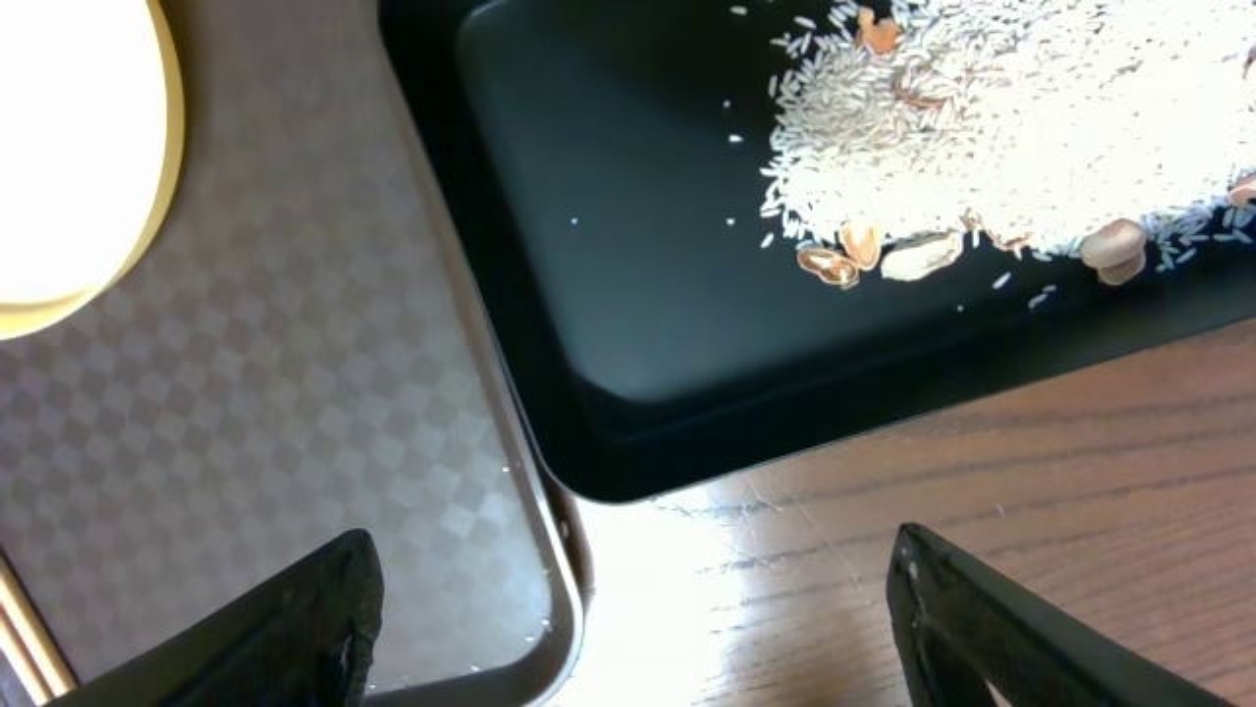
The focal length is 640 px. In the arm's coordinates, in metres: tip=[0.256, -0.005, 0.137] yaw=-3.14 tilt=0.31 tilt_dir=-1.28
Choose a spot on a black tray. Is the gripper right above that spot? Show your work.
Black tray: pixel (699, 364)
Where the gripper would land: (658, 391)
Gap right in the picture ≈ 0.016 m
Gap up in the picture ≈ 0.011 m
Picture right, in the arm's axes = (cos(yaw), sin(yaw)) = (cos(-3.14), sin(-3.14)) = (-1.000, -0.002)
Picture up, in the arm's axes = (-sin(yaw), cos(yaw)) = (0.002, -1.000)
Move = gap right · picture right + gap up · picture up = 0.016 · (-1.000, -0.002) + 0.011 · (0.002, -1.000) = (-0.016, -0.011) m
New position = tip + move = (0.256, -0.005) + (-0.016, -0.011) = (0.240, -0.016) m
Length of the move = √((-0.016)² + (-0.011)²) = 0.019 m
Lined up (within 0.02 m)? 0.019 < 0.02, so yes
